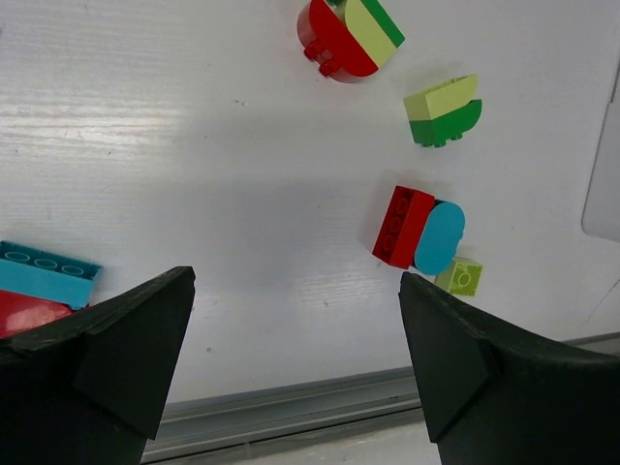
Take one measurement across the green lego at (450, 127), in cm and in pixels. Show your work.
Actual size ≈ 2.0 cm
Opposite edges: (446, 114), (454, 139)
Size in pixels = √((454 - 446)² + (139 - 114)²) = 26 px
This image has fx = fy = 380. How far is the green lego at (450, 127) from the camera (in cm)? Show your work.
Depth = focal length × actual size / size in pixels = 380 × 2.0 / 26 = 29.2 cm
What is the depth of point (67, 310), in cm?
24.3
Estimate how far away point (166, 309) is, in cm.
12.2
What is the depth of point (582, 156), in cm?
37.8
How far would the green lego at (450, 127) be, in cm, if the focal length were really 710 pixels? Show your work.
Depth = focal length × actual size / size in pixels = 710 × 2.0 / 26 = 54.6 cm
